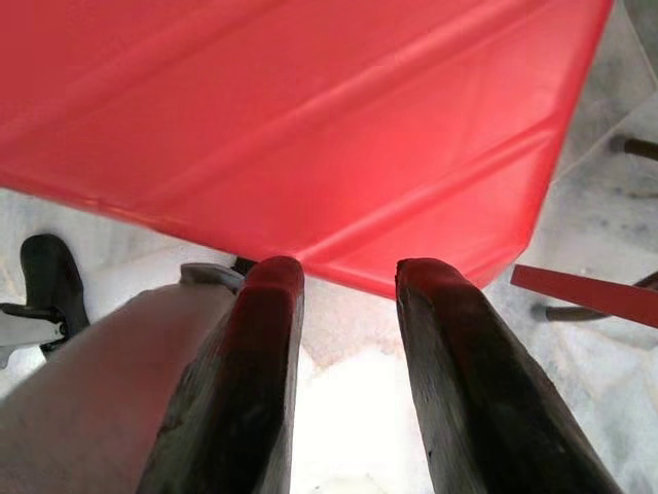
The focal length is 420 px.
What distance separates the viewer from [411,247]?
16.4 centimetres

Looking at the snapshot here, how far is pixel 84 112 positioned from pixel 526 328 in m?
0.650

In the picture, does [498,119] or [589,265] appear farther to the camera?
[589,265]

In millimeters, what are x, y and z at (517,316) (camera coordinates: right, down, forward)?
(295, 117, 629)

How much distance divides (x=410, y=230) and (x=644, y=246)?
2.105 ft

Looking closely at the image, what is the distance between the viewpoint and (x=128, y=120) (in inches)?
6.13

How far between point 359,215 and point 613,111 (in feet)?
2.027

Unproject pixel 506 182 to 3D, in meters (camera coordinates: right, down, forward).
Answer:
(0.071, -0.023, 0.161)

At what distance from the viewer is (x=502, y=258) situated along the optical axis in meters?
0.167

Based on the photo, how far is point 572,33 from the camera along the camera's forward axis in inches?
5.99

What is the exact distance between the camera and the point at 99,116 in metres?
0.155

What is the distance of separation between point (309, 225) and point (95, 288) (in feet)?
1.786

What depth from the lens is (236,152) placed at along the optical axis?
159 mm

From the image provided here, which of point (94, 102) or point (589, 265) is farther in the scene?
point (589, 265)

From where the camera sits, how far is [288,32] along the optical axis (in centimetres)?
15.0

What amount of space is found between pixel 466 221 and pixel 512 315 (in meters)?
0.534

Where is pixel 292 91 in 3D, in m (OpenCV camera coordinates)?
(-0.013, -0.056, 0.155)

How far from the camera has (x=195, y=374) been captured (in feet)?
0.203

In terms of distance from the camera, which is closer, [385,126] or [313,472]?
[385,126]

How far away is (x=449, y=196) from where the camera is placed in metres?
0.162
